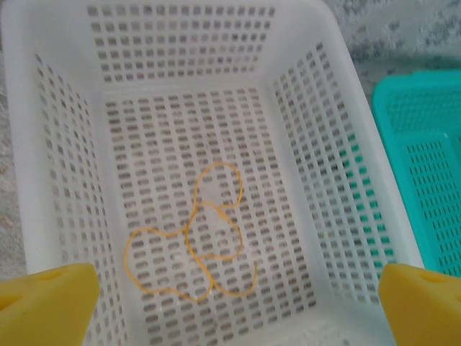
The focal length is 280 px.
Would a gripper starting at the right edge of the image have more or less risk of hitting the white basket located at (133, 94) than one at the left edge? Less
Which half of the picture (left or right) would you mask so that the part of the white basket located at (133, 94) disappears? Left
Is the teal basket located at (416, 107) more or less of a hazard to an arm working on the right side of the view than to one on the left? More
